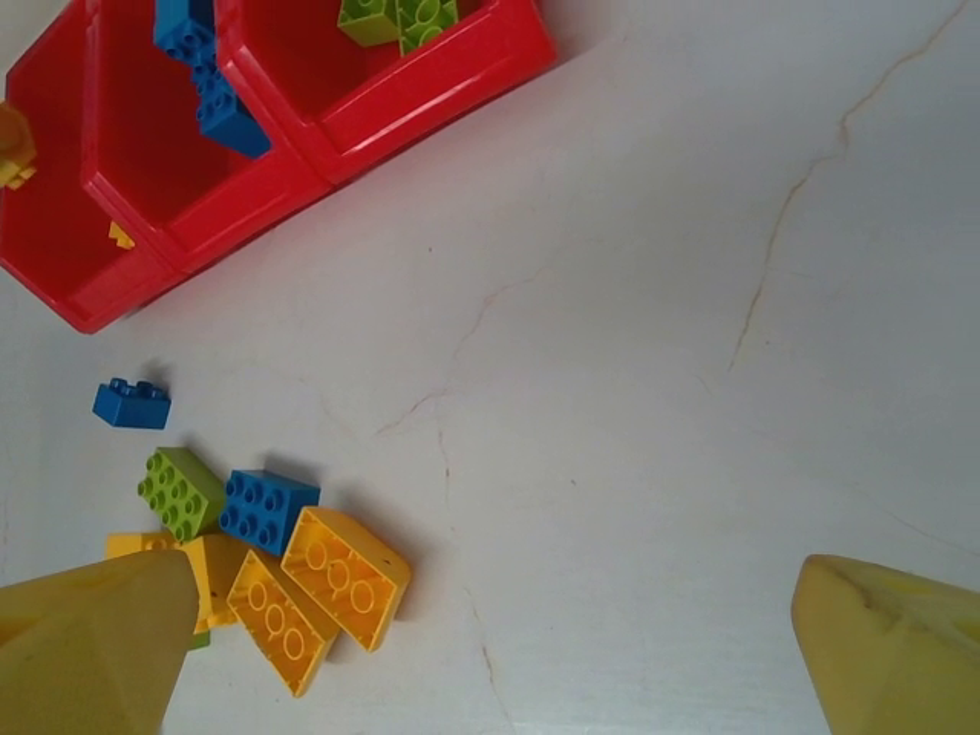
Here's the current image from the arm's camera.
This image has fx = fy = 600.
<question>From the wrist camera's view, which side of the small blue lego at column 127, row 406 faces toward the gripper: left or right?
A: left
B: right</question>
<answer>B</answer>
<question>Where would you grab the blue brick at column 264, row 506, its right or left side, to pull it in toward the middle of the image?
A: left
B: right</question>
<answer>B</answer>
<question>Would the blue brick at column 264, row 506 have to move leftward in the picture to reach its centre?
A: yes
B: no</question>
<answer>B</answer>
